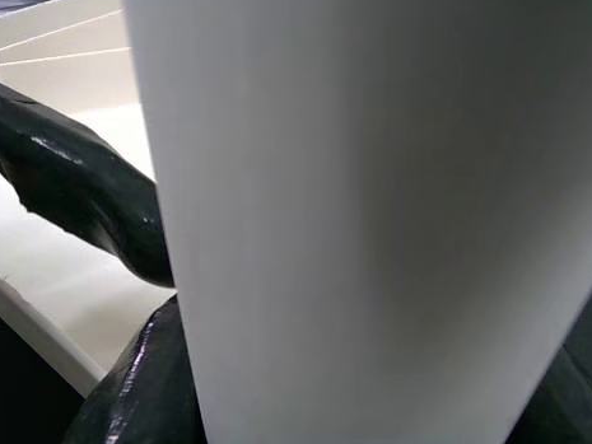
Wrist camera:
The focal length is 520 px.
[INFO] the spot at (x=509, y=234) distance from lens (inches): 2.0
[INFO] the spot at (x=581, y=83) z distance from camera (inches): 1.7
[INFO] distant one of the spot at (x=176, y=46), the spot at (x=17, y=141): spot at (x=17, y=141)
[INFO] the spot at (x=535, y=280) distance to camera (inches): 2.1
